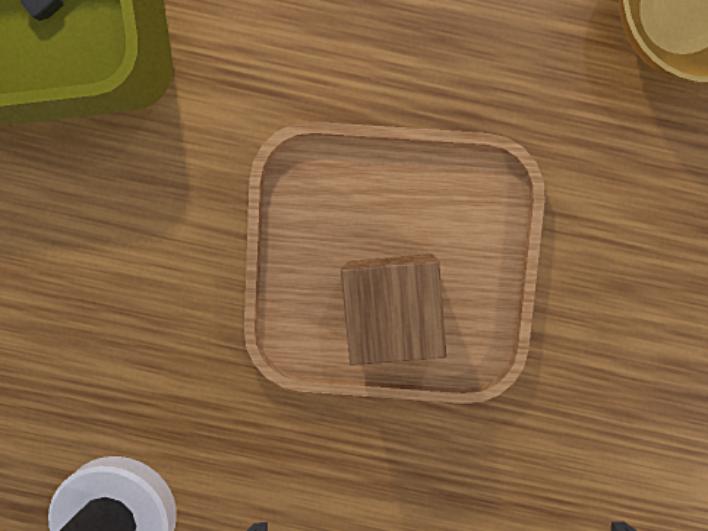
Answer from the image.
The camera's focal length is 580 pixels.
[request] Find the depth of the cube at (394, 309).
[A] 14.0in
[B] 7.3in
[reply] A
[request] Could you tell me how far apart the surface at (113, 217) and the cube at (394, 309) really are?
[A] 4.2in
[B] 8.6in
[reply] B
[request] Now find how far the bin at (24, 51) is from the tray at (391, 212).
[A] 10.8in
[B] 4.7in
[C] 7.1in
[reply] A
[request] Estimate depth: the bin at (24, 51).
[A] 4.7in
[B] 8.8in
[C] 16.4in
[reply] C
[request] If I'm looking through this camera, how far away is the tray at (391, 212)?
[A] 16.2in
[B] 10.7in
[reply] A
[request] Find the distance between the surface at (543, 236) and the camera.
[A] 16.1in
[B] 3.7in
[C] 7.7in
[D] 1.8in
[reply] A
